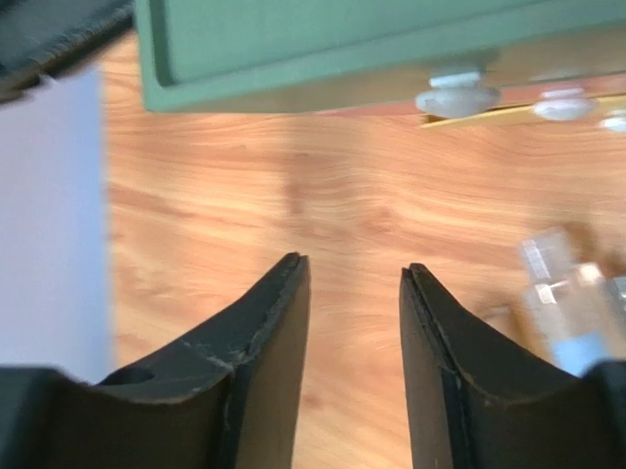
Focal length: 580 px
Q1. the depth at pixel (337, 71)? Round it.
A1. Looks like 12 centimeters.

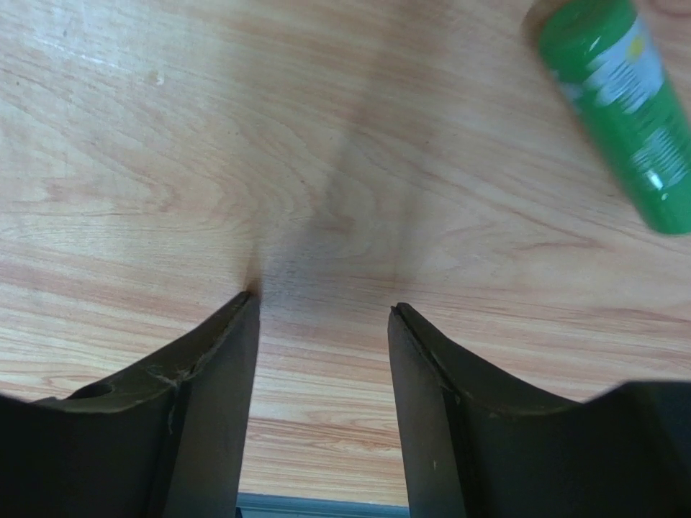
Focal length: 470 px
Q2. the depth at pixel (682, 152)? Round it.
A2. Looks like 12 centimeters.

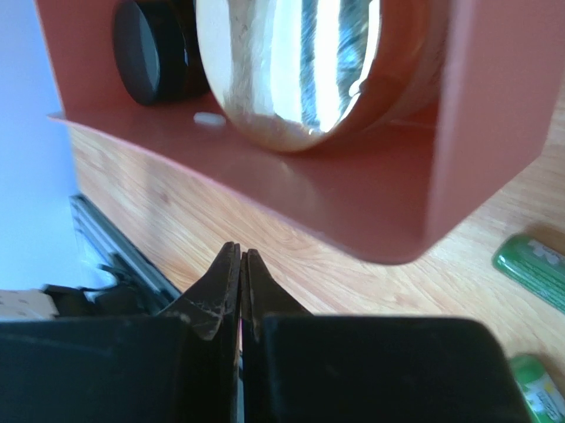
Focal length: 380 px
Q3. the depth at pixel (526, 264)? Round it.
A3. Looks like 16 centimeters.

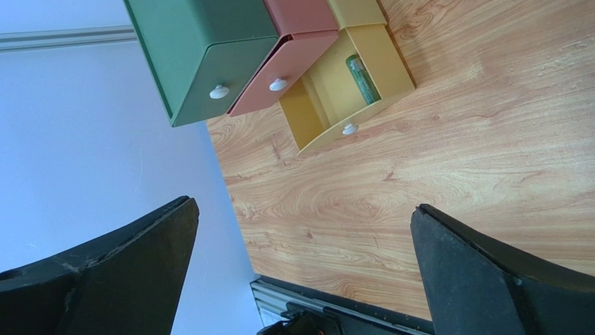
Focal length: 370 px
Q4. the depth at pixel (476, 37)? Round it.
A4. Looks like 34 centimeters.

